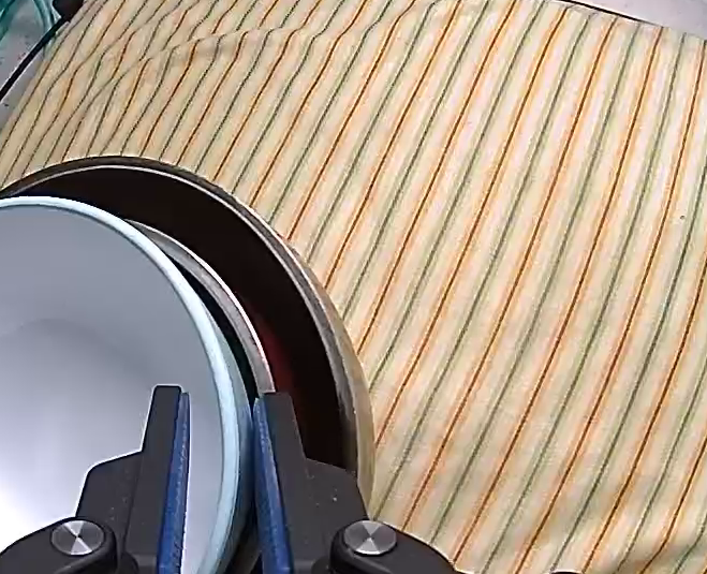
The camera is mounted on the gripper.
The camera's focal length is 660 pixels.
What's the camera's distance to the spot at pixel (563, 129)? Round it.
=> From where the picture was taken, the spot at pixel (563, 129) is about 19 centimeters away.
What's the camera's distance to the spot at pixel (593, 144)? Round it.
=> From where the picture was taken, the spot at pixel (593, 144) is about 18 centimeters away.
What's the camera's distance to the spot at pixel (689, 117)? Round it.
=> From where the picture was taken, the spot at pixel (689, 117) is about 18 centimeters away.
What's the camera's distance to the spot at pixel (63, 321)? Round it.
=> From where the picture was taken, the spot at pixel (63, 321) is about 14 centimeters away.
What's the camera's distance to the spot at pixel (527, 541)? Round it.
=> From where the picture was taken, the spot at pixel (527, 541) is about 16 centimeters away.
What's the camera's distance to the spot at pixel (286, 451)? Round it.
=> From where the picture was taken, the spot at pixel (286, 451) is about 10 centimeters away.
